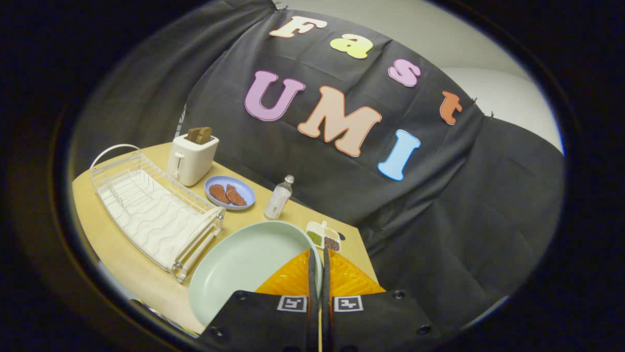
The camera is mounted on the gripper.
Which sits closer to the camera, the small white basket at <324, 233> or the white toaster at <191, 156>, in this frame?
The white toaster, it seems.

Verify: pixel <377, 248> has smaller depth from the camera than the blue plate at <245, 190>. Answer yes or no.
No.

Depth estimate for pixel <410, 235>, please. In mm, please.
Around 891 millimeters.

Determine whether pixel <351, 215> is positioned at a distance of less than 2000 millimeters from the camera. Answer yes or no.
Yes.

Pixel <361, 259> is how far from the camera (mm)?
Approximately 587 millimeters.

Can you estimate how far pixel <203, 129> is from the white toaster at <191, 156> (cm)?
15 centimeters

